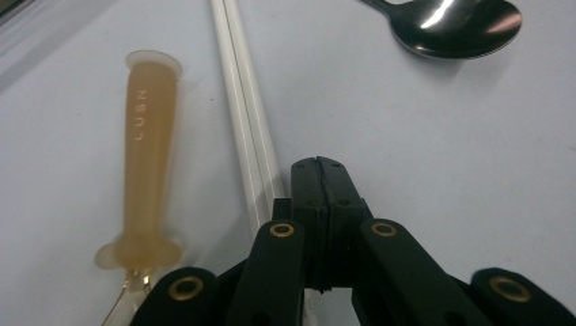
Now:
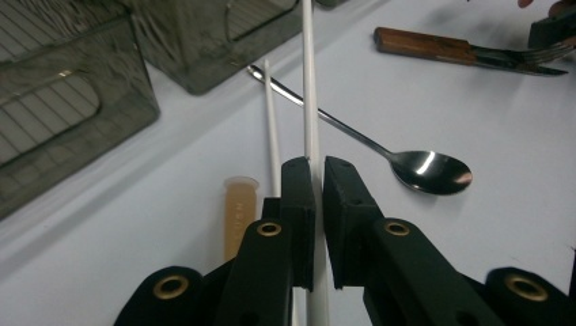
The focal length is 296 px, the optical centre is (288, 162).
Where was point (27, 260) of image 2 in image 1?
out of view
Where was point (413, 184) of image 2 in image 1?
[422, 46]
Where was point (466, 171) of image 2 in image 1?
[511, 12]
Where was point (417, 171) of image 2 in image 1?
[430, 26]
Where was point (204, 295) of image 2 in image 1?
on the gripper
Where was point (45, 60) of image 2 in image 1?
out of view
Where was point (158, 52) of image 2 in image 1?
out of view
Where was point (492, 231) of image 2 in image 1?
[544, 111]
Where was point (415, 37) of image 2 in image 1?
out of view
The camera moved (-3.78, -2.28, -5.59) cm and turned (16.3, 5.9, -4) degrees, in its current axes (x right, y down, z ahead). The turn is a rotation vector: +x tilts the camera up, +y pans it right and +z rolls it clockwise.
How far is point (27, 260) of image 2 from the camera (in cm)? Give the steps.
Same point in image 1: out of view, so can't triangulate
Estimated depth ≈ 15.2 cm
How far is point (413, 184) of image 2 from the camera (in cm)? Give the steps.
Same point in image 1: (422, 46)
Lens distortion: small
With the camera's turn undone = (422, 46) rotated by (-16.3, -5.9, 4) degrees = (384, 146)
Shift in y = 146 - 184 = -38 px
Pixels from centre = 146 - 162 = -16 px
Depth = (focal length × move down - pixels from centre × move ahead) / shift = (296 × (-2.28) - (-16) × (-5.59)) / (-38) = (-674.88 - 89.44) / (-38) = -764.32 / (-38) = 20.1 cm
